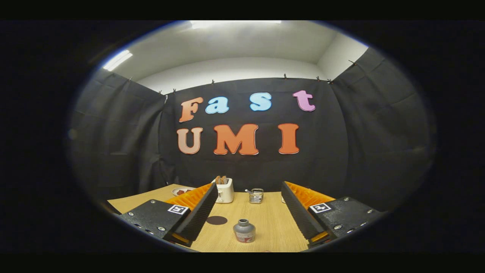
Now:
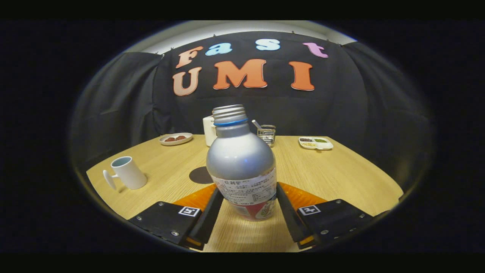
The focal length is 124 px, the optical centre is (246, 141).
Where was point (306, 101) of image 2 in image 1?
[291, 163]
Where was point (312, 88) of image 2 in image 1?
[297, 150]
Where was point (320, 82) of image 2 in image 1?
[304, 143]
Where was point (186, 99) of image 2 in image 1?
[190, 157]
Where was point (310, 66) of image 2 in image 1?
[296, 126]
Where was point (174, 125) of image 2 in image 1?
[178, 175]
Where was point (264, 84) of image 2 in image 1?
[256, 151]
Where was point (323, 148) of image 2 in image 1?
hidden
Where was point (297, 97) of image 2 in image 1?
[283, 160]
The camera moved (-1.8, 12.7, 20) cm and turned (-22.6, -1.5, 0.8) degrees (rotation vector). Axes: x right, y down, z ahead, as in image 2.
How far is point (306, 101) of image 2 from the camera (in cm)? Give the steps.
Same point in image 1: (291, 163)
Lens distortion: too large to triangulate
Estimated depth ~ 71.0 cm
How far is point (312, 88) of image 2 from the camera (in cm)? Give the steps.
Same point in image 1: (297, 150)
Lens distortion: too large to triangulate
Estimated depth ~ 67.0 cm
